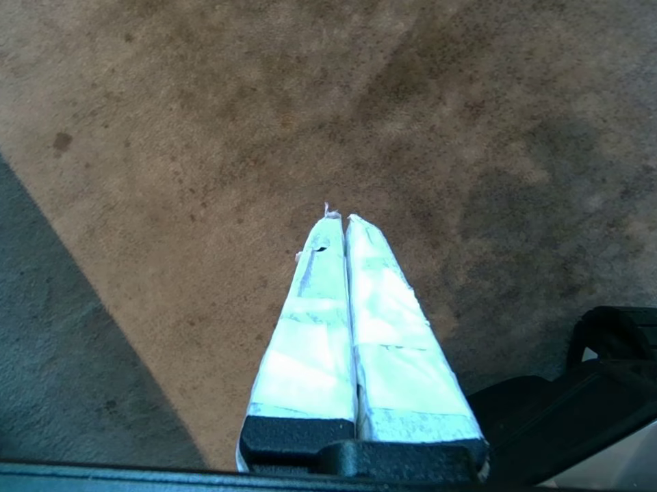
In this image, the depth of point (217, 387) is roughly 54.5 centimeters.
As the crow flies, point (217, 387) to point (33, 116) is 38.4 centimeters.
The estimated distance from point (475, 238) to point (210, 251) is 30.8 centimeters.
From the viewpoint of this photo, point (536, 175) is 51.0 centimeters away.
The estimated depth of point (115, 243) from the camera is 50.9 centimeters.
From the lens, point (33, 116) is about 48.0 centimeters away.
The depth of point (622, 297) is 54.1 centimeters.
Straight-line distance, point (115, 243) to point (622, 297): 60.3 centimeters.
